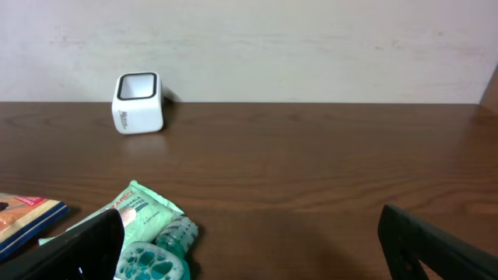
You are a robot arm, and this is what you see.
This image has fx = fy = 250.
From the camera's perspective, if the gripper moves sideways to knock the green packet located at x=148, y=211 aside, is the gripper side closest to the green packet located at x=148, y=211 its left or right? left
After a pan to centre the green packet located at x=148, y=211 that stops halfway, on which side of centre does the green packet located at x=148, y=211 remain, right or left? left
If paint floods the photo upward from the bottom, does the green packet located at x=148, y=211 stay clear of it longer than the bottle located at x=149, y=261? yes
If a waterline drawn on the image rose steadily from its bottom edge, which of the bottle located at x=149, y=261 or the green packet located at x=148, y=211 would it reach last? the green packet
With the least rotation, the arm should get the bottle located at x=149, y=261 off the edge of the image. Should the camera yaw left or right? right
